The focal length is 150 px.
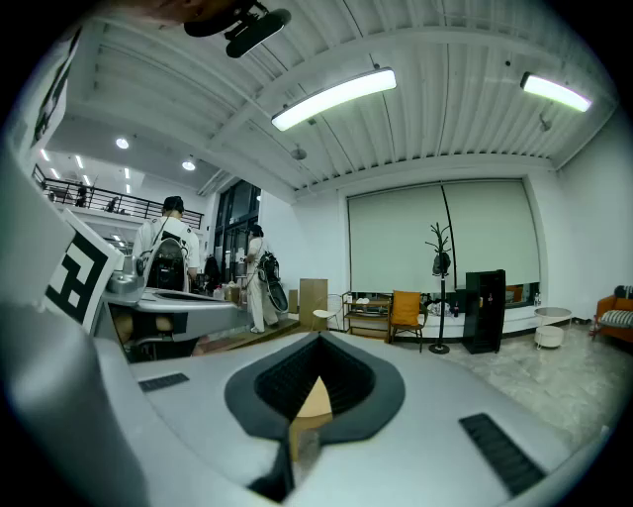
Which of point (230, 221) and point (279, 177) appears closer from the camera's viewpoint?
point (279, 177)

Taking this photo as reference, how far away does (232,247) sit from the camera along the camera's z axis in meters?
4.442

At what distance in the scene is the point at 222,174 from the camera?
14.756 feet

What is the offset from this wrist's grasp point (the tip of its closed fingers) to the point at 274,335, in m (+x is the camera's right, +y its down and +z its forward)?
(-0.660, 1.124, 1.933)

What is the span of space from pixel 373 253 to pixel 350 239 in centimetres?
48.8

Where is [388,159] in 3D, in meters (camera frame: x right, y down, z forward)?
(1.115, -1.559, 2.034)

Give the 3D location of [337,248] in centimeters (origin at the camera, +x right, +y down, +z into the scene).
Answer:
(32.4, -14.8, 255.4)

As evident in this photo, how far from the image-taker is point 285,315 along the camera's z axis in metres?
2.783

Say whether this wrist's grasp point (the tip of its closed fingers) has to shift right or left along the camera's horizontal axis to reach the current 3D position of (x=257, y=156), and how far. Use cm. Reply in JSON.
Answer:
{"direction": "left", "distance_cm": 92.0}

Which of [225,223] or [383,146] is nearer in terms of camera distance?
[383,146]

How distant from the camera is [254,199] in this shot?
417.9cm

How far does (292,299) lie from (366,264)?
1558 millimetres

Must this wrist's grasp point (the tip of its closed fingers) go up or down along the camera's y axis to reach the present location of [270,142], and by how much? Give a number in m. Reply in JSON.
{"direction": "up", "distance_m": 1.598}

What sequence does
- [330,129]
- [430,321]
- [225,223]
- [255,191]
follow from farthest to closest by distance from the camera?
[225,223]
[255,191]
[430,321]
[330,129]

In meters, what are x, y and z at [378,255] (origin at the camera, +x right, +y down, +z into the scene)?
(0.984, -0.011, 2.378)

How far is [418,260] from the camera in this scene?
6.751 feet

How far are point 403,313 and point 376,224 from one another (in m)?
1.476

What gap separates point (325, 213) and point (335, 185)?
535 mm

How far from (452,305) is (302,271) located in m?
2.593

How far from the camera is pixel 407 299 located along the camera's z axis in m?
1.857

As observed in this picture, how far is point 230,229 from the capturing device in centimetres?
468.4

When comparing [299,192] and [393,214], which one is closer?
[393,214]

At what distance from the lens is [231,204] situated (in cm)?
487.0

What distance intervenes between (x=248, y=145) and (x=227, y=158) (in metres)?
0.342

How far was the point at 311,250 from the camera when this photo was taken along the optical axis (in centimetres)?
279.8

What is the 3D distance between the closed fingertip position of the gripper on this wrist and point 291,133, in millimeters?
2216

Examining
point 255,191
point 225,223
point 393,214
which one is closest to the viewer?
point 393,214
